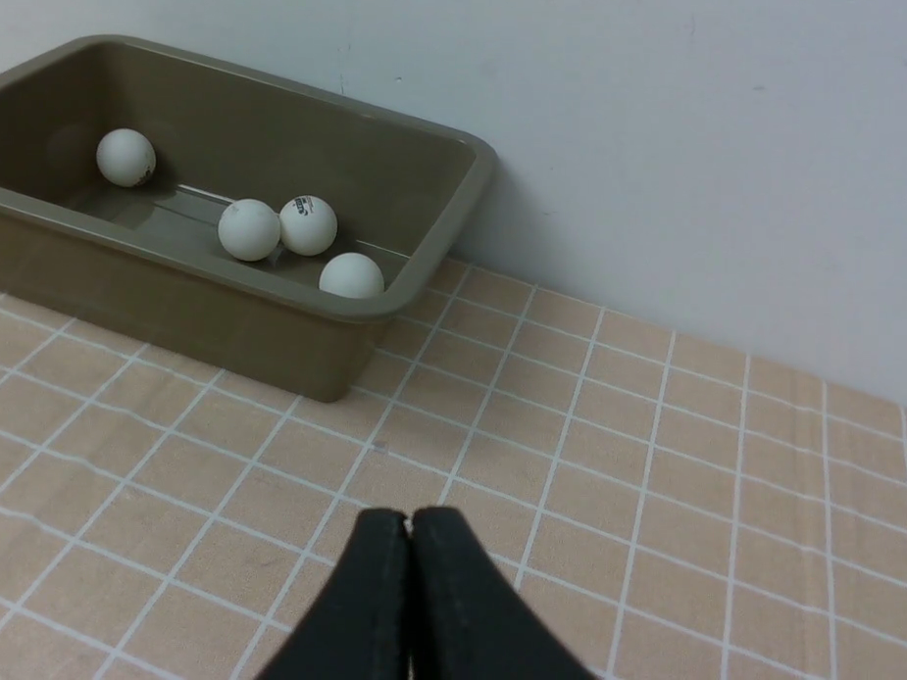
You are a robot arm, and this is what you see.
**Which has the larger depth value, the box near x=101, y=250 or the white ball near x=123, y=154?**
white ball

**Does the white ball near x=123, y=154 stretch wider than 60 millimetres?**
no

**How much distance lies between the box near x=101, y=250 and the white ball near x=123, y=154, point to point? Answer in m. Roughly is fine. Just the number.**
0.18

